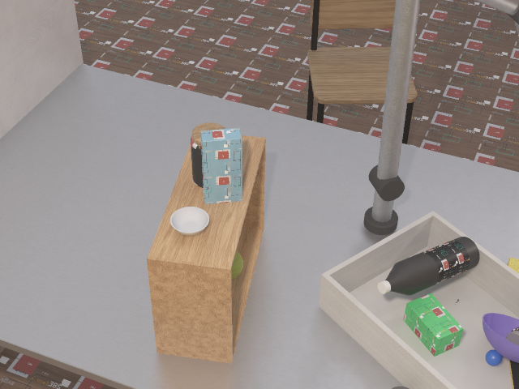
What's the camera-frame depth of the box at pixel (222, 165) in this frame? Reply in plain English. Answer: About 1.90 m from the camera.
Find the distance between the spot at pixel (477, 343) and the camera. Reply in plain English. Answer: 2.08 m, roughly.
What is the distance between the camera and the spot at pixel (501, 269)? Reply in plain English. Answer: 2.12 m, roughly.
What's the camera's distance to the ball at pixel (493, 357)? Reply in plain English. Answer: 2.00 m from the camera.
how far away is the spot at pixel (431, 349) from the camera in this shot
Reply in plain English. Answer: I'd say 2.05 m.
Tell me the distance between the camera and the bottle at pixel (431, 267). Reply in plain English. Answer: I'd say 2.07 m.
